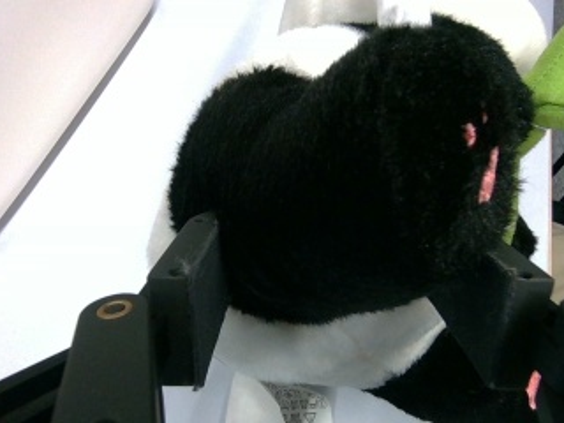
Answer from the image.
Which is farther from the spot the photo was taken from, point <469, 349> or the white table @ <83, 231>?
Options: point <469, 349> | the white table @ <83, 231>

the white table @ <83, 231>

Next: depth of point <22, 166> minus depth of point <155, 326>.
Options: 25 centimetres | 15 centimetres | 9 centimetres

15 centimetres

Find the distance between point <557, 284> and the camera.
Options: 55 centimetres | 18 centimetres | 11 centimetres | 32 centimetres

32 centimetres

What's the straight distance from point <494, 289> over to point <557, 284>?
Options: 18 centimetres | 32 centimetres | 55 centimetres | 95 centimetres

32 centimetres

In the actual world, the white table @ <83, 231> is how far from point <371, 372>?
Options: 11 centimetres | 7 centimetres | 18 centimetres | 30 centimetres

18 centimetres

